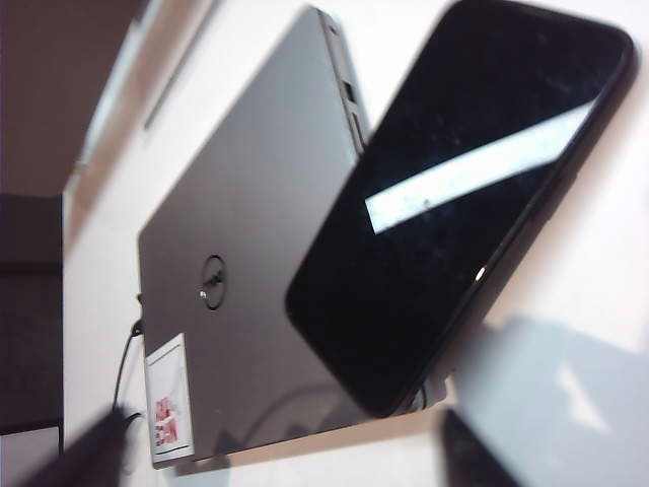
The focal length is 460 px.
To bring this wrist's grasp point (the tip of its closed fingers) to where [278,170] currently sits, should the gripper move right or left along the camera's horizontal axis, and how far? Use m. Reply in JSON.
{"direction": "left", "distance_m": 0.023}

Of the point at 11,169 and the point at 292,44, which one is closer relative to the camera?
the point at 292,44

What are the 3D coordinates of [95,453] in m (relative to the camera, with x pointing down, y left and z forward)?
(0.037, 0.041, 0.082)

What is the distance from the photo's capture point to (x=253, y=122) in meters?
0.309

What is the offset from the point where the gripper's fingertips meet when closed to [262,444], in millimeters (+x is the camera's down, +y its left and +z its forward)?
(82, 31, 176)

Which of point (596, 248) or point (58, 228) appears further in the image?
point (58, 228)

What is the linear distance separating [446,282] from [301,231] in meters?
0.106

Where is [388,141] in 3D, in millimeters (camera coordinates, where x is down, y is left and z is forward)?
(-44, -26, 201)

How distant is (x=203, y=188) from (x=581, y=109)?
0.925 ft

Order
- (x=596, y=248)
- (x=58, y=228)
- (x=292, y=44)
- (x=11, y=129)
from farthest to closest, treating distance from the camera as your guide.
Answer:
(x=58, y=228)
(x=11, y=129)
(x=292, y=44)
(x=596, y=248)

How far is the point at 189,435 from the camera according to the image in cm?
34.9

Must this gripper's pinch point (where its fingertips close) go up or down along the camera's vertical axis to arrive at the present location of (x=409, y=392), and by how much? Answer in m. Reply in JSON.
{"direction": "down", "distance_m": 0.020}

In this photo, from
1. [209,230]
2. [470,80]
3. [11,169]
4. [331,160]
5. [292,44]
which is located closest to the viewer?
[470,80]

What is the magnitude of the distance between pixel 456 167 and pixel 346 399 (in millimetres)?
118

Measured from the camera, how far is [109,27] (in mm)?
569

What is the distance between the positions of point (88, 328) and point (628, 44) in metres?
0.764

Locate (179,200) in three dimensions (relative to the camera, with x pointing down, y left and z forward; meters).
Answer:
(-0.036, 0.130, 0.400)

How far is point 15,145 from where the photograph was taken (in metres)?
0.711

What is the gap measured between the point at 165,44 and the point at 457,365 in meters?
0.496

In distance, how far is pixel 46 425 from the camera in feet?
6.188

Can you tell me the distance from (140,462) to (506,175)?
1.595ft

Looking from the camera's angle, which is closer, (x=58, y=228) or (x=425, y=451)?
(x=425, y=451)

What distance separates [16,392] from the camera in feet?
9.102

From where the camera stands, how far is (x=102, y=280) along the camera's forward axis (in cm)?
67.0

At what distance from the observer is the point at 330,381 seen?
8.97 inches

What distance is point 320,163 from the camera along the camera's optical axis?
0.247 m

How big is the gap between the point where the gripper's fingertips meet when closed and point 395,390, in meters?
0.093
